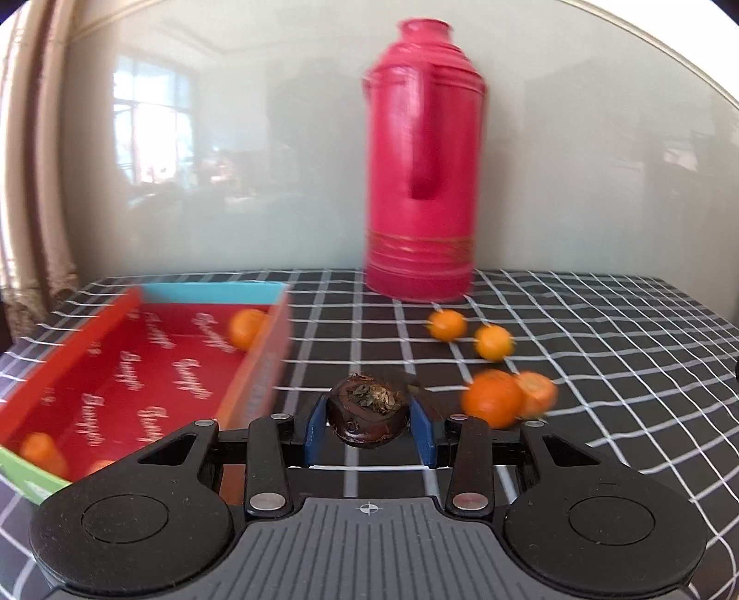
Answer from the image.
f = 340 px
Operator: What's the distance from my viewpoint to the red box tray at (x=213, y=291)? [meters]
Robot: about 0.30m
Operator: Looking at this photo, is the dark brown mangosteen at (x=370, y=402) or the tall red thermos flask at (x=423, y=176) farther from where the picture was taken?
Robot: the tall red thermos flask
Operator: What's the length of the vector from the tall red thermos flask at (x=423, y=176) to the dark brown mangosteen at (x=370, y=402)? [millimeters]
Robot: about 281mm
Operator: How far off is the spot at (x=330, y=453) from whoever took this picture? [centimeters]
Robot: about 20cm
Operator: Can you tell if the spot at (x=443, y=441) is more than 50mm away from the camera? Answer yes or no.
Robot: yes
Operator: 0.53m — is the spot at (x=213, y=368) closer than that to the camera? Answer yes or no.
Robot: yes
